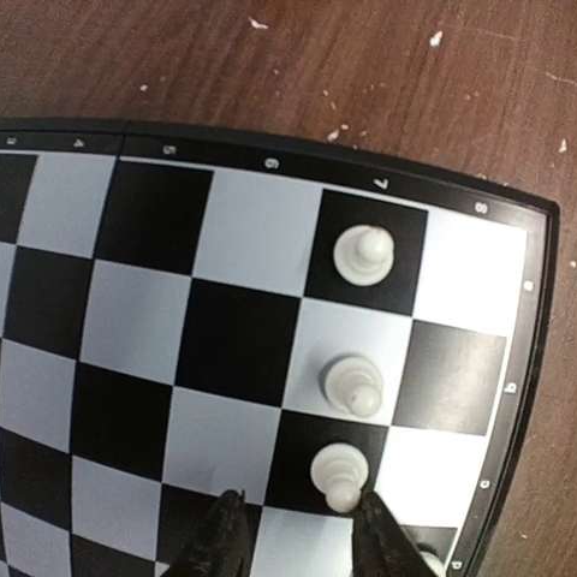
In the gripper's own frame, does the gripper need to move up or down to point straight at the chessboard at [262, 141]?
up
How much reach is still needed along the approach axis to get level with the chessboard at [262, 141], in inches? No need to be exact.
approx. 2 in
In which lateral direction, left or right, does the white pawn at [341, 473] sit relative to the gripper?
right
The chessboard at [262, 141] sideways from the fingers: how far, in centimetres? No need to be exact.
left by 1 cm
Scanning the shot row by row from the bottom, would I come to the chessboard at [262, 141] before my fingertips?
no
